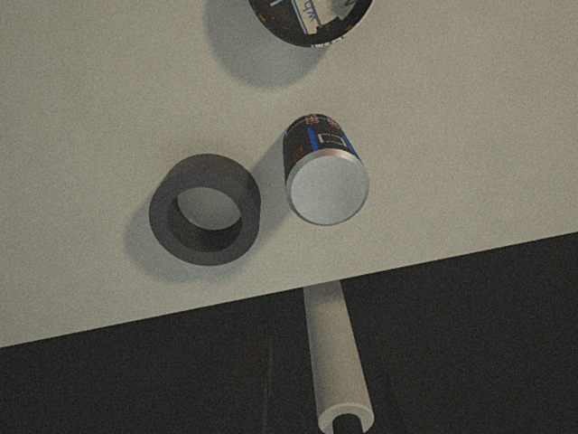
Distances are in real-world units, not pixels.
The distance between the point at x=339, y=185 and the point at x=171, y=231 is 19.3 centimetres.
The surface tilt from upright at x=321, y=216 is 90°.
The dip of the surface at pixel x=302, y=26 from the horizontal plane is 42°.
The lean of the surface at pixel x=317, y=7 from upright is 90°.
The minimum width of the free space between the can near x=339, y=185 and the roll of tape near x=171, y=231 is 4.2 centimetres.
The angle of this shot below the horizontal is 62°.
